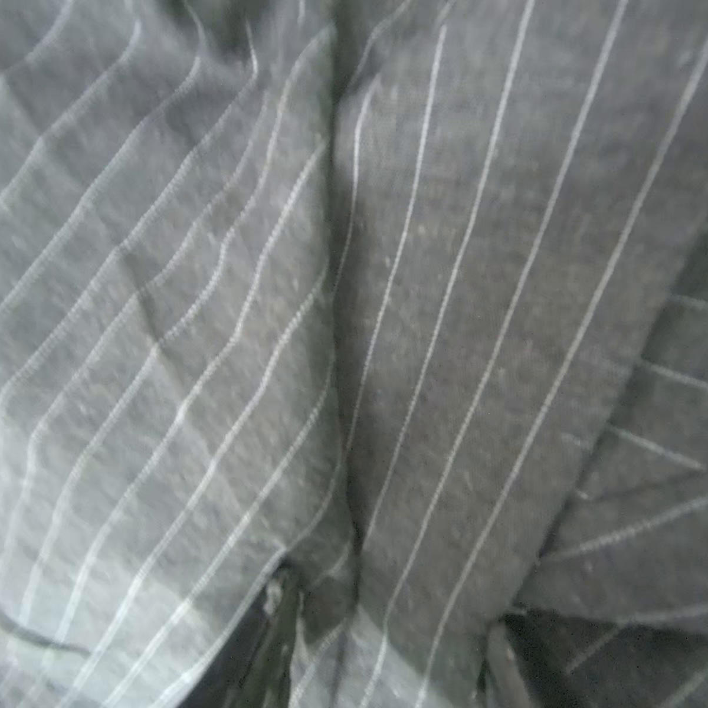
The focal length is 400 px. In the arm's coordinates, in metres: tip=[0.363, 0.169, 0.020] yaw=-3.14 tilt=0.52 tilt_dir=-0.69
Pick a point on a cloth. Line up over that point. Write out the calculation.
Cloth: at (468, 305)
Where the gripper would land: (371, 585)
Error right in the image ≈ 0.020 m
Error up in the image ≈ 0.061 m
Image right, in the arm's axes = (cos(yaw), sin(yaw)) = (cos(-3.14), sin(-3.14)) = (-1.000, -0.002)
Image up, in the arm's axes = (-sin(yaw), cos(yaw)) = (0.002, -1.000)
Move = error right × image right + error up × image up = 0.020 × (-1.000, -0.002) + 0.061 × (0.002, -1.000) = (-0.020, -0.061) m
New position = tip + move = (0.363, 0.169) + (-0.020, -0.061) = (0.343, 0.108) m
Distance to move = √((-0.020)² + (-0.061)²) = 0.064 m
Lined up before moving (within 0.02 m)? 0.064 ≥ 0.02, so no
